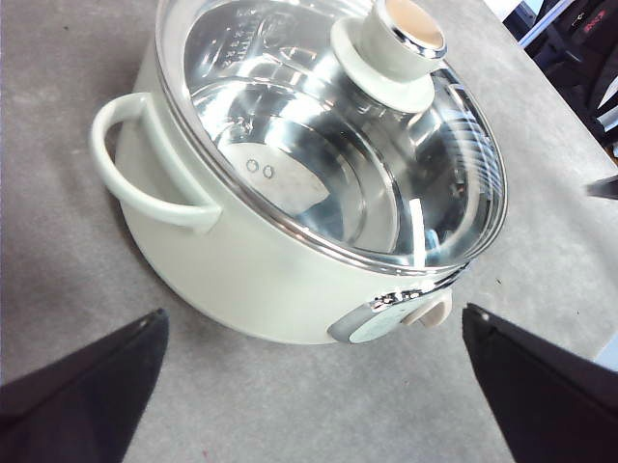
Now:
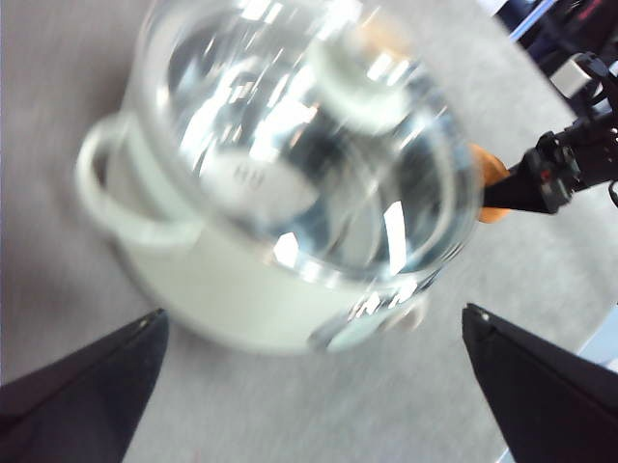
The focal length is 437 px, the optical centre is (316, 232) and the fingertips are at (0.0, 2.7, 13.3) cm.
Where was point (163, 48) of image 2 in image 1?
[182, 24]
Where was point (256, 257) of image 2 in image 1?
[280, 240]
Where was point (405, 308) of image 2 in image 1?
[433, 300]
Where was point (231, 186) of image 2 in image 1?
[245, 173]
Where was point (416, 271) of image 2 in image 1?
[443, 264]
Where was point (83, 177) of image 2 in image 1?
[98, 146]
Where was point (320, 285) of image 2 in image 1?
[346, 270]
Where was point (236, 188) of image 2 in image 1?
[250, 176]
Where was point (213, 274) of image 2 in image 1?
[232, 258]
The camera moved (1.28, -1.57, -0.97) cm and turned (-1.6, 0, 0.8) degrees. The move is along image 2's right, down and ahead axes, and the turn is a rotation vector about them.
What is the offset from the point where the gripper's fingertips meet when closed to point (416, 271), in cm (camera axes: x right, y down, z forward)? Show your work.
Same point in image 1: (443, 264)
Lens distortion: small
Without the rotation = (443, 264) rotated by (1.6, 0, -0.8) degrees = (443, 250)
Parallax in x = 443 - 416 = 27 px
Pixels from centre = 443 - 316 = 127 px
Depth = (focal length * move right - pixels from centre * move ahead) / parallax = (437 * 1.28 - 127 * (-0.97)) / 27 = (559.36 - (-123.19)) / 27 = 682.55 / 27 = 25.3 cm
Right of the camera = (x - centre x) * depth / focal length = (416 - 316) * 25.3 / 437 = 5.8 cm
Down from the camera = (y - centre y) * depth / focal length = (271 - 232) * 25.3 / 437 = 2.3 cm
Offset = (right, down, depth) - fingertips = (5.8, 2.3, 25.3) - (0.0, 2.7, 13.3) = (5.8, -0.4, 12.0) cm
Between the fingers? no
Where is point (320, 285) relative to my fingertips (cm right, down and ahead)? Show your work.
Same point in image 1: (346, 270)
Lens distortion: small
Without the rotation = (346, 270) rotated by (1.6, 0, -0.8) degrees = (346, 257)
Parallax in y = 257 - 285 = -28 px
Pixels from centre = 257 - 232 = 25 px
Depth = (focal length * move down - pixels from centre * move ahead) / parallax = (437 * (-1.57) - 25 * (-0.97)) / (-28) = (-686.09 - (-24.25)) / (-28) = -661.84 / (-28) = 23.6 cm
Right of the camera = (x - centre x) * depth / focal length = (320 - 316) * 23.6 / 437 = 0.2 cm
Down from the camera = (y - centre y) * depth / focal length = (285 - 232) * 23.6 / 437 = 2.9 cm
Offset = (right, down, depth) - fingertips = (0.2, 2.9, 23.6) - (0.0, 2.7, 13.3) = (0.2, 0.2, 10.3) cm
Between the fingers? no
